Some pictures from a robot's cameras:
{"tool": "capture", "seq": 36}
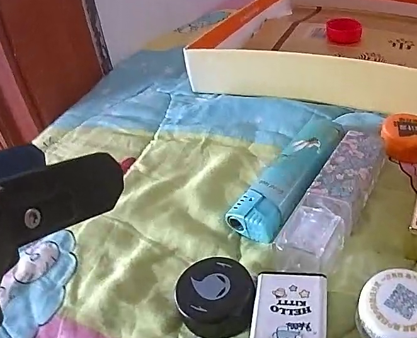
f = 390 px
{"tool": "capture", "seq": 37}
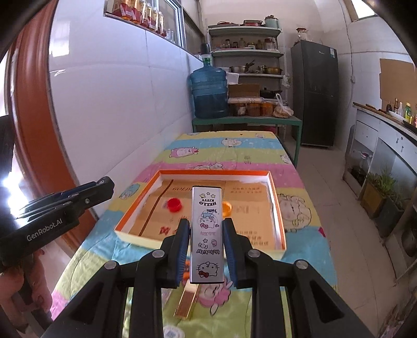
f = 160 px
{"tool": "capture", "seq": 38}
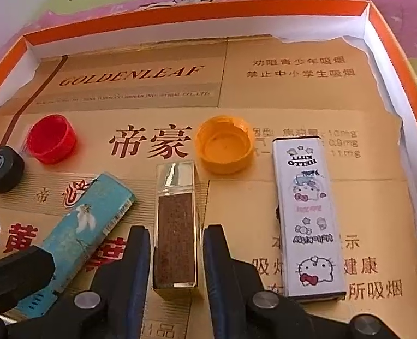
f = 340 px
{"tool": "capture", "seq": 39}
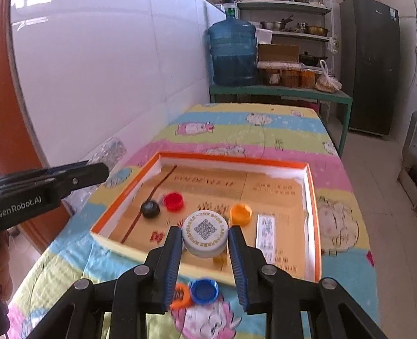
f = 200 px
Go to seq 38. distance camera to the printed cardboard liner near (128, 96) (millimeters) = 217
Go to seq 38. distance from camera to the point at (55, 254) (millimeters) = 142
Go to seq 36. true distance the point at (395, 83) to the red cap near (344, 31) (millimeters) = 107
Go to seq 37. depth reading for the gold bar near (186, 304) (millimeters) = 162
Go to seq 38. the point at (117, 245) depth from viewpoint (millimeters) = 155
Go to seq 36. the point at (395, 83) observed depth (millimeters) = 201
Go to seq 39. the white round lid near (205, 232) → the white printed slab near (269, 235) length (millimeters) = 153
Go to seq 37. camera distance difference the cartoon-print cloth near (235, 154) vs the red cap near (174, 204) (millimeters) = 219
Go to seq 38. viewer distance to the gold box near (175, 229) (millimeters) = 135
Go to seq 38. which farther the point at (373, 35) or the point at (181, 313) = point at (373, 35)
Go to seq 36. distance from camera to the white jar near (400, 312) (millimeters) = 106
